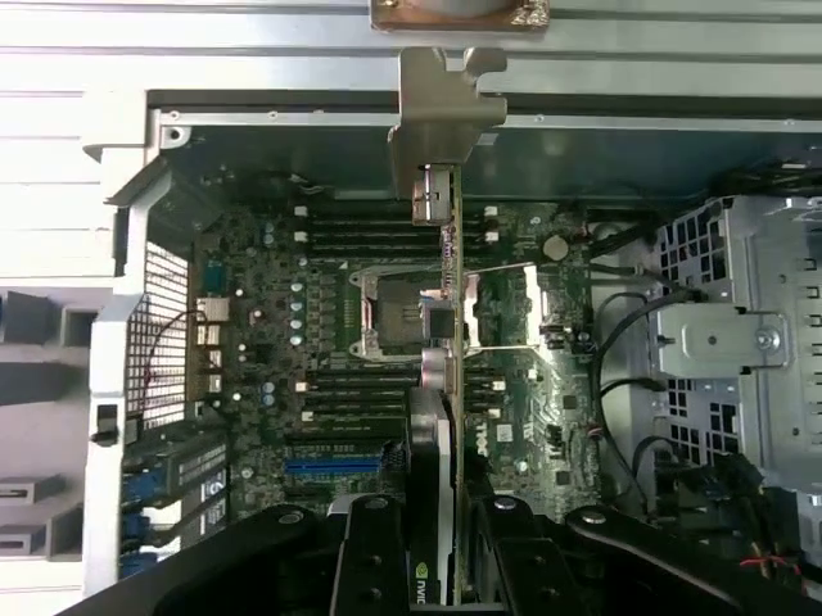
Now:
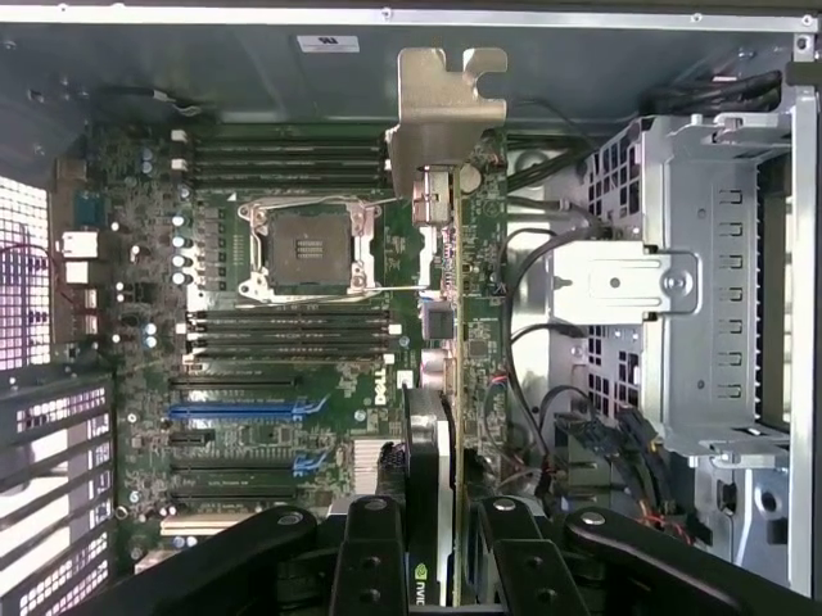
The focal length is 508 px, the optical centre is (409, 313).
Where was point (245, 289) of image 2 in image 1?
[356, 349]
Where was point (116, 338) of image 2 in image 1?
[237, 396]
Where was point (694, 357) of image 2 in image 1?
[786, 406]
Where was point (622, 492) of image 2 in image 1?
[731, 534]
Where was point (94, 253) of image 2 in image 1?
[226, 317]
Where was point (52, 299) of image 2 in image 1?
[186, 360]
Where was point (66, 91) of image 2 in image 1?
[219, 175]
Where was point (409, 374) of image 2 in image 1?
[508, 427]
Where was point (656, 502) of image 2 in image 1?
[765, 543]
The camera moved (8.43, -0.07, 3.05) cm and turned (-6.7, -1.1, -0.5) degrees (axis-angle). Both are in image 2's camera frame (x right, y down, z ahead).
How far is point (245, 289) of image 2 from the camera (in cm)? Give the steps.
Same point in image 1: (356, 349)
Lens distortion: small
Corrected for the turn = (356, 349) rotated by (6.7, 1.1, 0.5) degrees = (366, 289)
Disparity in x = 366 - 245 = 121 px
Pixels from centre = 366 - 409 = -43 px
Depth = (focal length * move right - pixels from centre * move ahead) / disparity = (508 * 8.43 - (-43) * 3.05) / 121 = (4282.44 - (-131.15)) / 121 = 4413.59 / 121 = 36.5 cm
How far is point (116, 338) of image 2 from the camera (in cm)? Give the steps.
Same point in image 1: (237, 396)
Lens distortion: small
Corrected for the turn = (237, 396) rotated by (6.7, 1.1, 0.5) degrees = (249, 334)
Disparity in x = 249 - 116 = 133 px
Pixels from centre = 249 - 409 = -160 px
Depth = (focal length * move right - pixels from centre * move ahead) / disparity = (508 * 8.43 - (-160) * 3.05) / 133 = (4282.44 - (-488)) / 133 = 4770.44 / 133 = 35.9 cm
